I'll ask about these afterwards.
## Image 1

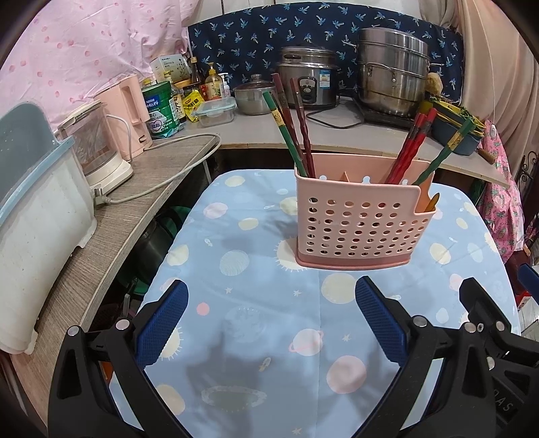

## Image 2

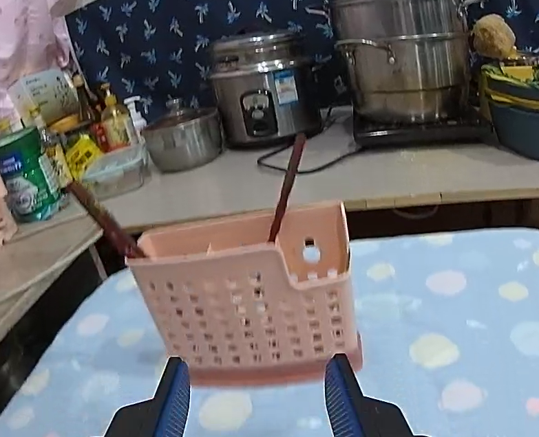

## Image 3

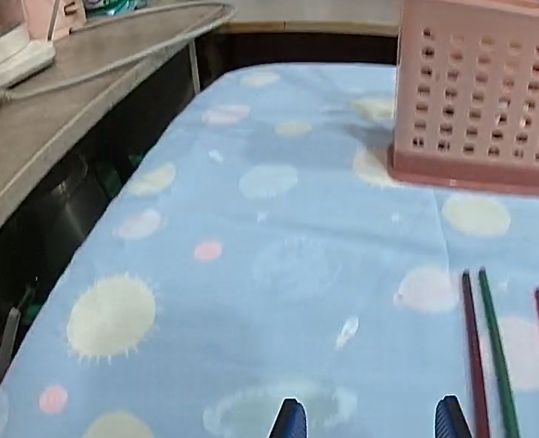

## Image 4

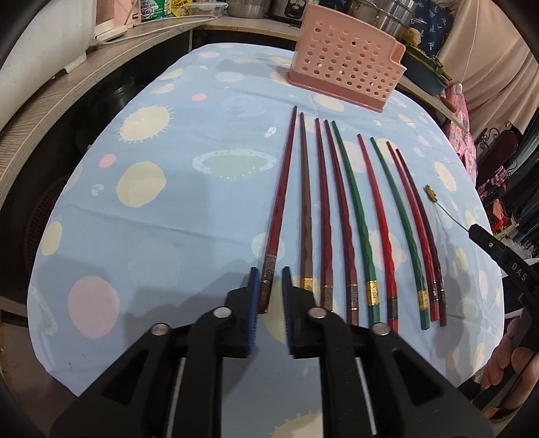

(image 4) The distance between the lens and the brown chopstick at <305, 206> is 170 millimeters.
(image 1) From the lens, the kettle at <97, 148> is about 460 millimeters away.
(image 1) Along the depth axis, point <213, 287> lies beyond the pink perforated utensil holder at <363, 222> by 55 millimeters.
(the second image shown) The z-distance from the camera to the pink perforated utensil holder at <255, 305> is 348 millimeters.
